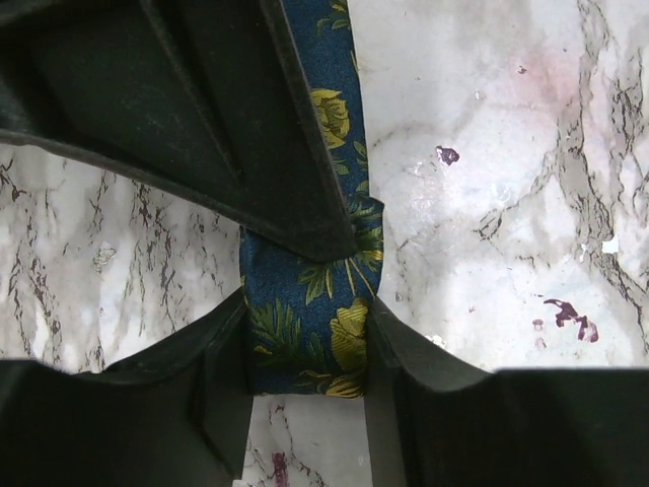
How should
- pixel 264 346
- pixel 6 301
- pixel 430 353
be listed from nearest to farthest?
pixel 430 353, pixel 264 346, pixel 6 301

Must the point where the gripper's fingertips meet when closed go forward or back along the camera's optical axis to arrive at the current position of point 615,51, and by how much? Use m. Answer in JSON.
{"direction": "forward", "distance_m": 0.019}

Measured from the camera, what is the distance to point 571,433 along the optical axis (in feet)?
0.102

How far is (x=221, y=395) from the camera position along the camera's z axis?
87 millimetres

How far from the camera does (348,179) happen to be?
0.126m

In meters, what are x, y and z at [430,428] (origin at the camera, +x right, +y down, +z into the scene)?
(0.013, 0.023, 0.050)

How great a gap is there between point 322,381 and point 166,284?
0.078 meters

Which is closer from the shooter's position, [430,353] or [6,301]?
[430,353]

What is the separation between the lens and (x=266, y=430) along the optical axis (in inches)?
5.92

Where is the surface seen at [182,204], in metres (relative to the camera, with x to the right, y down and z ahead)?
(-0.057, -0.017, 0.156)

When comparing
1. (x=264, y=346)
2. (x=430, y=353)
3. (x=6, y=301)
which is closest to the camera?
(x=430, y=353)

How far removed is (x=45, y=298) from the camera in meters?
0.151

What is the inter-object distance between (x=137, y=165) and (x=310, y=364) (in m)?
0.067

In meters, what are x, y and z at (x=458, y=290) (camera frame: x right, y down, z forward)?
(0.052, 0.017, 0.157)

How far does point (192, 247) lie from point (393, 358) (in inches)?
3.98

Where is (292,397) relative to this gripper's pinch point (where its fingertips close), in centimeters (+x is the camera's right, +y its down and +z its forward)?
(-0.7, 3.8, 0.3)

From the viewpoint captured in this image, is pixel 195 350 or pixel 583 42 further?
pixel 583 42

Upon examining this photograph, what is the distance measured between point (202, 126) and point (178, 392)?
0.200ft

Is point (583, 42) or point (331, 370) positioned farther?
point (583, 42)

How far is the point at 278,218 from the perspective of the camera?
0.109m

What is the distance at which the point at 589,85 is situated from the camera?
0.166m

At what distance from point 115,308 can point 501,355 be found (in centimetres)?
15.2

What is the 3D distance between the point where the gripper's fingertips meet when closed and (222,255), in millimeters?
39

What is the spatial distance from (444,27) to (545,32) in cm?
4.3

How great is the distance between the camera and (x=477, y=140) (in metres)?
0.162

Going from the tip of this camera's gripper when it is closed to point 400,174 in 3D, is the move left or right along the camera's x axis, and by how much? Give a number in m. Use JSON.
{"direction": "right", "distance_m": 0.036}

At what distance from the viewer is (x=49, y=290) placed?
152 millimetres
